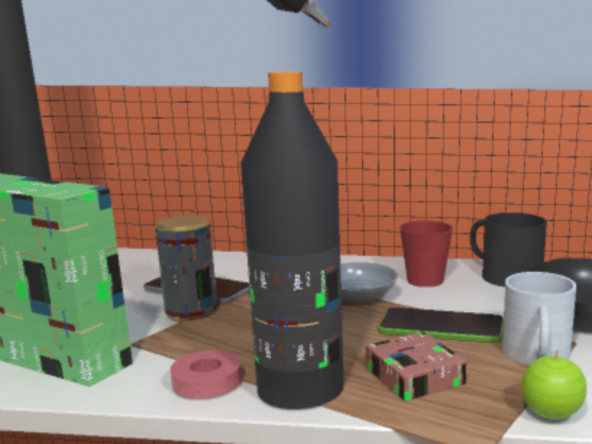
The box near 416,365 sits 67.8 cm from the camera.
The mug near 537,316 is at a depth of 70.3 cm.
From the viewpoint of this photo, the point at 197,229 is 87.3 cm away.
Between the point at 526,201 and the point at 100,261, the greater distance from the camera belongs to the point at 526,201.
